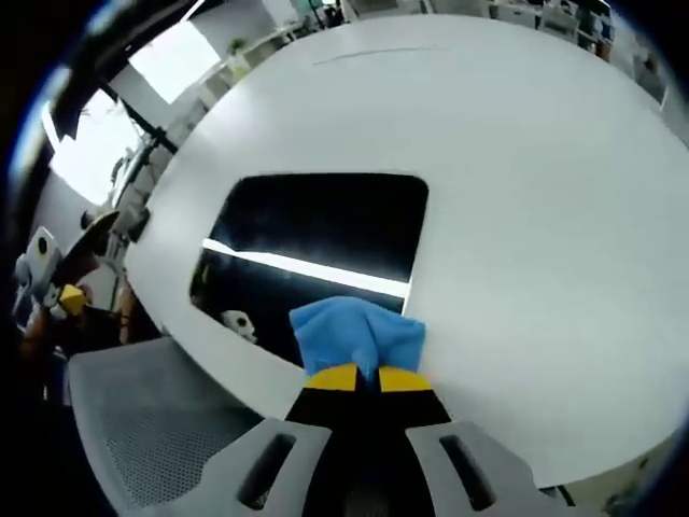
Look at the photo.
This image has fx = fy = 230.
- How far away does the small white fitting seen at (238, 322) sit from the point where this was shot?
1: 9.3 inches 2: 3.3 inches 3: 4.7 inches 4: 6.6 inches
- 4
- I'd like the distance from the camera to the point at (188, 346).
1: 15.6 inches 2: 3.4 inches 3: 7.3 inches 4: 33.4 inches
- 3
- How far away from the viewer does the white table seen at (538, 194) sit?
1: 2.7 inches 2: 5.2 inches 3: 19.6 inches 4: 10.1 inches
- 2
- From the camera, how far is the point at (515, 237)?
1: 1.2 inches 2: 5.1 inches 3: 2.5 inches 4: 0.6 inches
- 2
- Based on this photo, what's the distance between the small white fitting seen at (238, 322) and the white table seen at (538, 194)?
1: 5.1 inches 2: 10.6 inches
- 2
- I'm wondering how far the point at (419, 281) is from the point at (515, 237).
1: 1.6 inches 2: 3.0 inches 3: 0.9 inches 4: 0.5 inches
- 2
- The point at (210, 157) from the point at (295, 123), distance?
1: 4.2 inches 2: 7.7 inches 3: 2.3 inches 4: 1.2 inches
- 2
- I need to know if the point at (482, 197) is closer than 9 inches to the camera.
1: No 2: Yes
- 2
